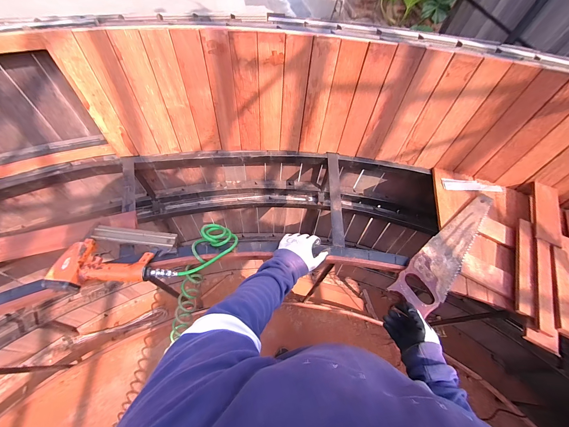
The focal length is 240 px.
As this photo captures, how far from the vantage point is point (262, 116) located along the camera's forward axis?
738mm

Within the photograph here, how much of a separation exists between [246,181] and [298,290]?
738mm

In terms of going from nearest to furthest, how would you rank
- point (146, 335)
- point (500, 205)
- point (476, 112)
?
point (476, 112) → point (500, 205) → point (146, 335)

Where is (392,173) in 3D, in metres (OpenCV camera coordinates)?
(0.401, -0.148, 0.898)

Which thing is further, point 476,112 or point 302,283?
point 302,283

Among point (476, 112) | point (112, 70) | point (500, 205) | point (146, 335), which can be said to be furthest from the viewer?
point (146, 335)

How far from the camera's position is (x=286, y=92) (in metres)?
0.68

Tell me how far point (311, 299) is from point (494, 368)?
3.191ft

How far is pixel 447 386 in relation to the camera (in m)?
0.44

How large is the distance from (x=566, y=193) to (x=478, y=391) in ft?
3.30

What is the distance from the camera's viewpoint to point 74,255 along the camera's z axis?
0.56 meters

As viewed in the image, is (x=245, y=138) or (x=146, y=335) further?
(x=146, y=335)

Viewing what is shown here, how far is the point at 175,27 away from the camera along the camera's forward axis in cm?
55.7

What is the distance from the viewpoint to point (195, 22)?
59.6 centimetres

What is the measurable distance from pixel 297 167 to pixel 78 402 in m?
1.45

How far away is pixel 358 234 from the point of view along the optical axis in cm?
120.4

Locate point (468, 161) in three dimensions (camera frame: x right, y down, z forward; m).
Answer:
(0.585, -0.165, 0.772)

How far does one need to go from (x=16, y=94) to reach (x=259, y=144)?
642 millimetres

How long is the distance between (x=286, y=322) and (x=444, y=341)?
867 millimetres

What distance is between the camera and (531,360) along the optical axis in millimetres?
1089

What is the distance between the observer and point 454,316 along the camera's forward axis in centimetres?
123.8

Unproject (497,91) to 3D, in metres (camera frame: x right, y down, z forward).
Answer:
(0.542, -0.311, 0.619)

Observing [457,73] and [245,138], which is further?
[245,138]
